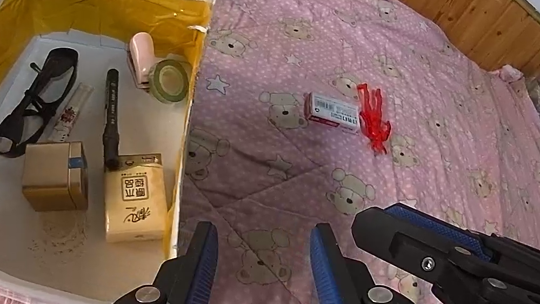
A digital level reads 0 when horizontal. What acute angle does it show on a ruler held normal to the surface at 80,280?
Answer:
about 90°
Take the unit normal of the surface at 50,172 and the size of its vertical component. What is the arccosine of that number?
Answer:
about 2°
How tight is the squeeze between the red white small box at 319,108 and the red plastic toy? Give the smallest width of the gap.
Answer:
about 0.011m
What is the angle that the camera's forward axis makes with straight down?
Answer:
about 38°
